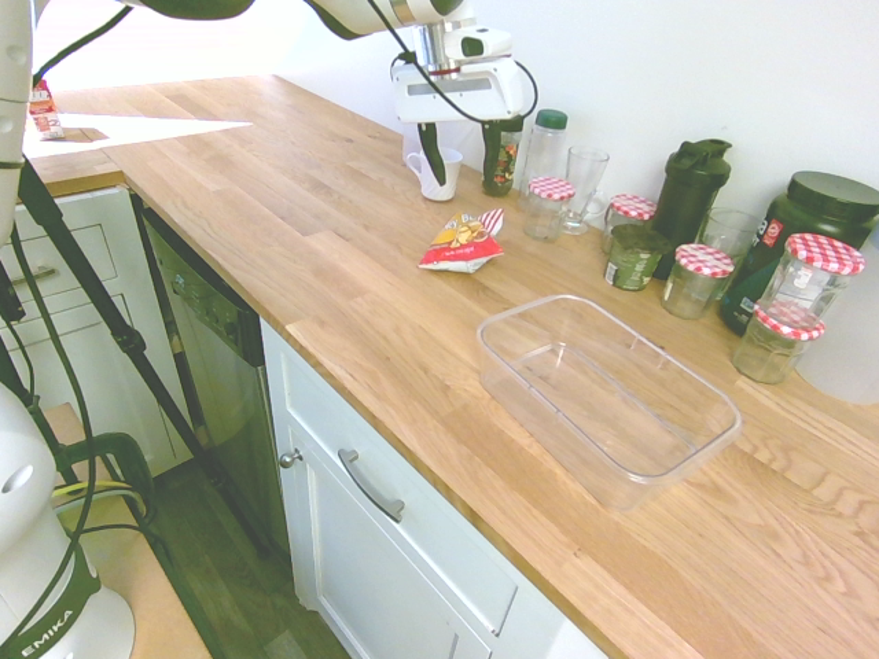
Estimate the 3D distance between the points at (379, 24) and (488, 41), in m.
0.14
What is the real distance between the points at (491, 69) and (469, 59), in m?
0.04
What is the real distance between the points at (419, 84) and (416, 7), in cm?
16.4
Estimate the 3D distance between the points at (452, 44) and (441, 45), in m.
0.01
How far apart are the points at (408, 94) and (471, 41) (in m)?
0.14
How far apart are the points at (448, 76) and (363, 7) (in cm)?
15.6
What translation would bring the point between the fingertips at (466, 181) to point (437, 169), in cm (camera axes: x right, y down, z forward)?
-4.5, -2.1, 0.4
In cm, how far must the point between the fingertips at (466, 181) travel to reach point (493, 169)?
5.5
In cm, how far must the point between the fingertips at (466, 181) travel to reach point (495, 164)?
5.9
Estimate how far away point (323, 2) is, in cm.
60.5
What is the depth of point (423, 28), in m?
0.69
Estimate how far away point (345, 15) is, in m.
0.63
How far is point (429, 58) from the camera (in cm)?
70.7
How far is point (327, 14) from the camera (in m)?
0.63
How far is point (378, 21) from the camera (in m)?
0.63
